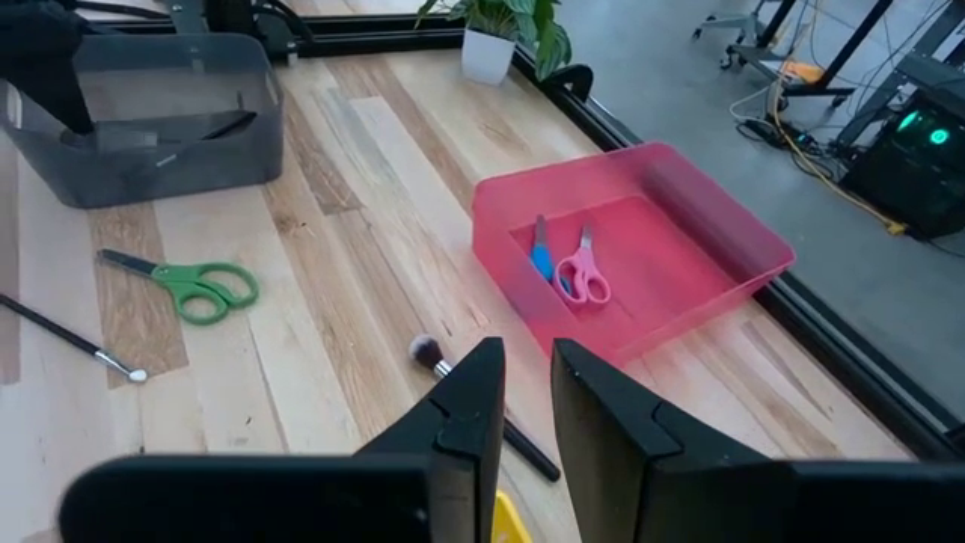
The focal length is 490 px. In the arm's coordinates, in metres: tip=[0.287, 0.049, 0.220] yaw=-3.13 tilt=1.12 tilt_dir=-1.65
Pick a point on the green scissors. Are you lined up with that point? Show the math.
Green scissors: pixel (183, 279)
Where the gripper would land, going straight down: below the image
Offset right in the image: about -0.206 m
Offset up in the image: about 0.191 m
Image right, in the arm's axes = (cos(yaw), sin(yaw)) = (cos(-3.13), sin(-3.13)) = (-1.000, -0.012)
Image up, in the arm's axes = (-sin(yaw), cos(yaw)) = (0.012, -1.000)
Move = offset right * image right + offset up * image up = -0.206 * (-1.000, -0.012) + 0.191 * (0.012, -1.000) = (0.208, -0.189) m
Goal = tip + move = (0.287, 0.049) + (0.208, -0.189) = (0.495, -0.140) m
Length of the move = sqrt(0.208^2 + (-0.189)^2) = 0.281 m
Lined up (within 0.02 m)? 0.281 >= 0.02, so no
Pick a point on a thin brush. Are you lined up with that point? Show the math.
Thin brush: pixel (136, 376)
Where the gripper would land, going straight down: below the image
Offset right in the image: about -0.205 m
Offset up in the image: about 0.110 m
Image right, in the arm's axes = (cos(yaw), sin(yaw)) = (cos(-3.13), sin(-3.13)) = (-1.000, -0.012)
Image up, in the arm's axes = (-sin(yaw), cos(yaw)) = (0.012, -1.000)
Move = offset right * image right + offset up * image up = -0.205 * (-1.000, -0.012) + 0.110 * (0.012, -1.000) = (0.206, -0.108) m
Goal = tip + move = (0.287, 0.049) + (0.206, -0.108) = (0.493, -0.059) m
Length of the move = sqrt(0.206^2 + (-0.108)^2) = 0.233 m
Lined up (within 0.02 m)? 0.233 >= 0.02, so no
